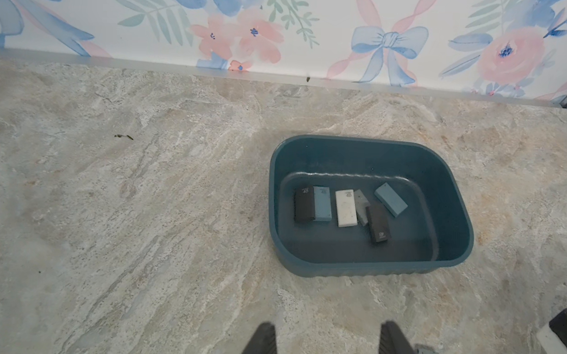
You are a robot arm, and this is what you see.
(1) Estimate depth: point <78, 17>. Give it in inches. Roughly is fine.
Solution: 19 inches
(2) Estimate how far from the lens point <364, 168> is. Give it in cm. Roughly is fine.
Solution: 44 centimeters
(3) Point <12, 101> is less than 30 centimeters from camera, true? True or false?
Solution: False
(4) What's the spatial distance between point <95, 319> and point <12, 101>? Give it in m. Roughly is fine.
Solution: 0.31 meters
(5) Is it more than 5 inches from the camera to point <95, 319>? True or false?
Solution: True
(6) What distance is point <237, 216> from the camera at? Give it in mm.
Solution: 398 millimeters
